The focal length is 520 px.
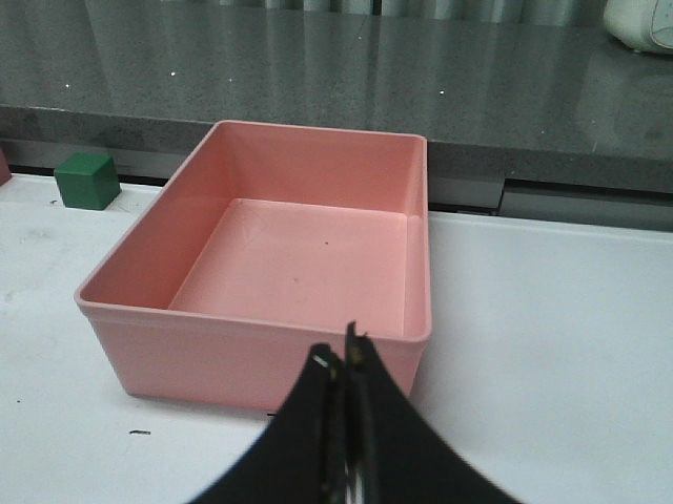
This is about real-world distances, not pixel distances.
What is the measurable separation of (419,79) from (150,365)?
57.4 cm

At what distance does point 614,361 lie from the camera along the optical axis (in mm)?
449

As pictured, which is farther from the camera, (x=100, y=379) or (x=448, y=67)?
(x=448, y=67)

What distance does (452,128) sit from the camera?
62.1cm

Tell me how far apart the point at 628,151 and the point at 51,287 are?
0.622m

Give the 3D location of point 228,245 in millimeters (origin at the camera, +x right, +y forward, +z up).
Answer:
(-114, 565, -6)

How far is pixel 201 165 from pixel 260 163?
0.090m

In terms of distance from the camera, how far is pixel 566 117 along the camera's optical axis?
2.157ft

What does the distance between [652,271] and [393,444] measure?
58.1 centimetres

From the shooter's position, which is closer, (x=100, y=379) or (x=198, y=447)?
(x=198, y=447)

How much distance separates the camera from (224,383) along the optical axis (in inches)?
14.90

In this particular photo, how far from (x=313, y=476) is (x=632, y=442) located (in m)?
0.405

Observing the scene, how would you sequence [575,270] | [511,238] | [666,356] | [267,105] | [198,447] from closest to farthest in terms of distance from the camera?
[198,447] → [666,356] → [575,270] → [511,238] → [267,105]

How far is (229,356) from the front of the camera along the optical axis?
1.172ft

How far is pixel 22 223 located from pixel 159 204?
249 mm

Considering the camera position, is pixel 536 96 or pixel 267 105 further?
pixel 536 96

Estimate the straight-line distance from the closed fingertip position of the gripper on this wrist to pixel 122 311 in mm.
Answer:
266

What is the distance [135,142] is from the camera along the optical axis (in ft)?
2.097

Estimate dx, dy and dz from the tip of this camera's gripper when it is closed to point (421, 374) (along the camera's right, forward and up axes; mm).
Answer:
(70, 314, -80)

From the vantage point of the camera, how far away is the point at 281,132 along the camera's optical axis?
23.12 inches

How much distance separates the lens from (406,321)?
45.7 cm

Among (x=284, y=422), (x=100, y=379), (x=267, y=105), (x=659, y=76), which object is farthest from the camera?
(x=659, y=76)

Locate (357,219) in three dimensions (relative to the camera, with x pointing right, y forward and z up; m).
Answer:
(0.028, 0.614, 0.024)

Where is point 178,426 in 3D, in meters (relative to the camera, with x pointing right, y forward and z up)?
(-0.115, 0.385, -0.138)

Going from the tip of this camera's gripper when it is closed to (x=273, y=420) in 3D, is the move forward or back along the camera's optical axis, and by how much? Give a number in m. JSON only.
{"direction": "back", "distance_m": 0.034}

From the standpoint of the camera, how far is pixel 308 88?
2.367 ft

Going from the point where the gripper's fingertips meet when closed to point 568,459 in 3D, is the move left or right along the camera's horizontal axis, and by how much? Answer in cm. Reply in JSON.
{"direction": "right", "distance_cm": 16.4}
